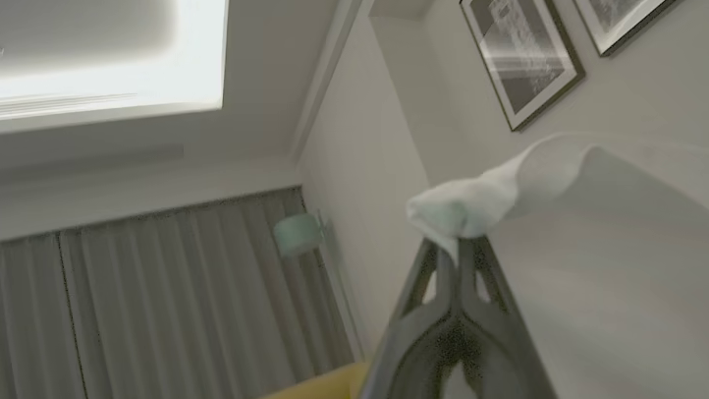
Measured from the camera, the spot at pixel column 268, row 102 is 3110 mm away.
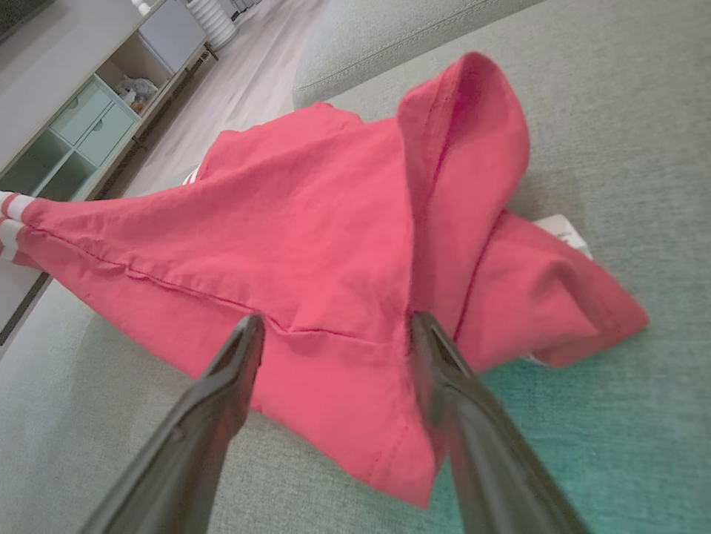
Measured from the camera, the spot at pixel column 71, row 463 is 234 mm away.
